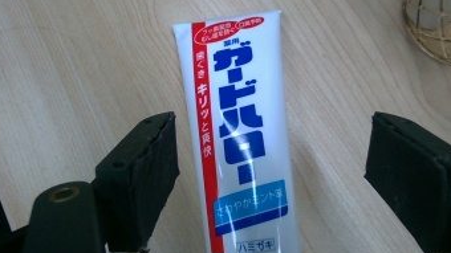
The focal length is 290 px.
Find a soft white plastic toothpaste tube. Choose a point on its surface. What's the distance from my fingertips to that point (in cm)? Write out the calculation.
Where the fingertips would meet: at (270, 127), depth ≈ 11.2 cm
Soft white plastic toothpaste tube: at (230, 48), depth ≈ 14.8 cm
Ahead = object depth − fingertip depth = 14.8 − 11.2 = 3.6 cm
Right of the fingertips ≈ -1.8 cm
Down from the fingertips ≈ -3.9 cm
Straight-line distance = √(ahead² + right² + down²) = √(3.6² + (-1.8)² + (-3.9)²) = 5.6 cm
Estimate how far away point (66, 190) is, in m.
0.065
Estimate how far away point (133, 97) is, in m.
0.161
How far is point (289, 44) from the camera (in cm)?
16.9
